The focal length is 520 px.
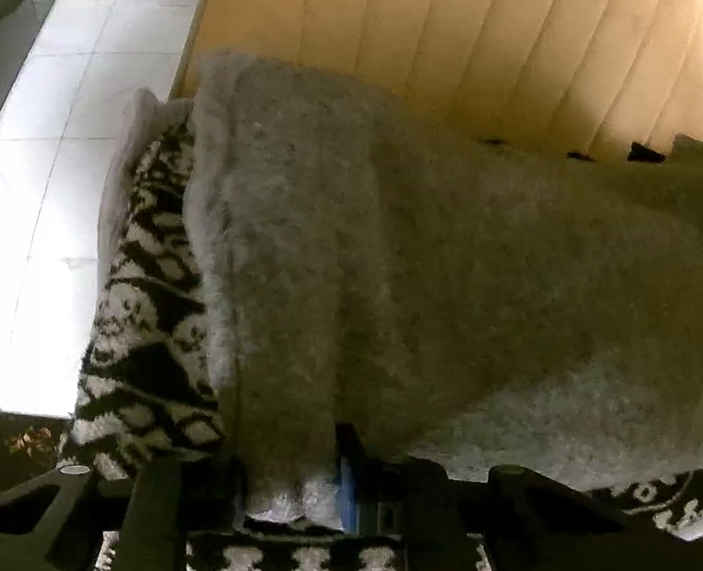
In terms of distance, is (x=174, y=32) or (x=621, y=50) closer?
(x=621, y=50)

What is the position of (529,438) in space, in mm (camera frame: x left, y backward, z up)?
(-58, -158, -48)

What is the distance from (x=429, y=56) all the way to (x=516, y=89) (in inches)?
2.98

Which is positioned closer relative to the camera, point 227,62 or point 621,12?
point 227,62

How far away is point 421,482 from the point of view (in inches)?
3.69

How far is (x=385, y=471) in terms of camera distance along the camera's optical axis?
104mm

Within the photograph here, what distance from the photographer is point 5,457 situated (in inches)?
25.82

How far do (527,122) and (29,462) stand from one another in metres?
0.799

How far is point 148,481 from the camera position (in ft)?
0.284

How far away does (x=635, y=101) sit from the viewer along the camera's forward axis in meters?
0.378

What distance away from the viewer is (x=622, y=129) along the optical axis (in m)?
0.394

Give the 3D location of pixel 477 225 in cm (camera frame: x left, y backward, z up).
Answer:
(-4.8, -19.6, 2.3)

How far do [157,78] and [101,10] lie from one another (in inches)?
13.84

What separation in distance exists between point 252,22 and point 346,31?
0.211 feet

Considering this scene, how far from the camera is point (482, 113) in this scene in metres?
0.391

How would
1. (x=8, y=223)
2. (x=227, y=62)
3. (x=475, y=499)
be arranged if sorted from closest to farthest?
(x=475, y=499), (x=227, y=62), (x=8, y=223)

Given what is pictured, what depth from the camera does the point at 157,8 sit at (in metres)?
1.181

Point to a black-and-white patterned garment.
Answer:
[143, 298]

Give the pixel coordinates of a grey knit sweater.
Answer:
(465, 270)
